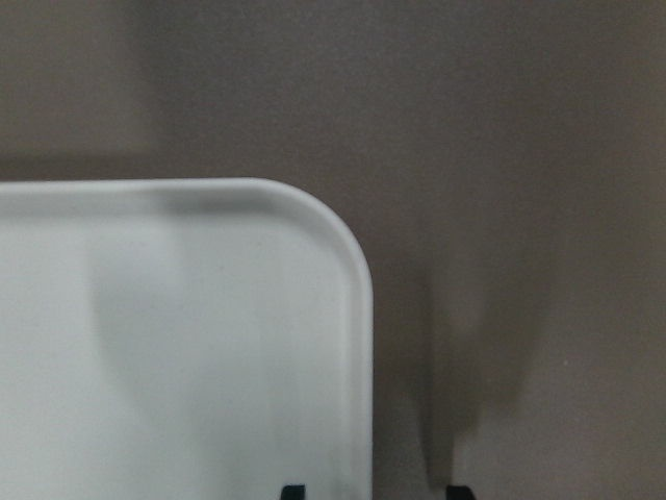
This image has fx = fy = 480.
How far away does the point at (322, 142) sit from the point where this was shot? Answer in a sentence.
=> The point at (322, 142) appears at a camera distance of 5.7 in.
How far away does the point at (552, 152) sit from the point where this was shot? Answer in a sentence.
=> The point at (552, 152) appears at a camera distance of 5.8 in.
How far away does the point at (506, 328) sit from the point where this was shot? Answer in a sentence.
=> The point at (506, 328) appears at a camera distance of 6.1 in.
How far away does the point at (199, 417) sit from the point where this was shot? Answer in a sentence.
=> The point at (199, 417) appears at a camera distance of 6.1 in.
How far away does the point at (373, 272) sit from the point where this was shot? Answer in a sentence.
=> The point at (373, 272) appears at a camera distance of 5.9 in.
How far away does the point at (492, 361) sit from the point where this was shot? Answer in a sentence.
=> The point at (492, 361) appears at a camera distance of 6.2 in.
